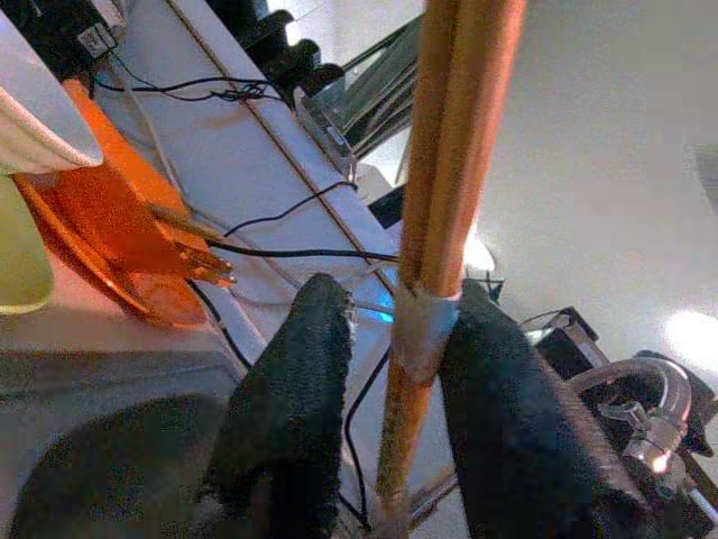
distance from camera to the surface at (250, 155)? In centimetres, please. I'd estimate 57.4 centimetres.
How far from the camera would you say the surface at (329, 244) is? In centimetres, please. Roughly 55.1 centimetres from the viewpoint.
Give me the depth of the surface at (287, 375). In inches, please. Depth: 2.6 inches.
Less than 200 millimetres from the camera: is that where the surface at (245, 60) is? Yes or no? no
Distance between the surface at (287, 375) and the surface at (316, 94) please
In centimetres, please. Around 64.7 centimetres.
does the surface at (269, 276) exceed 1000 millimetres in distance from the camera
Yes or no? no
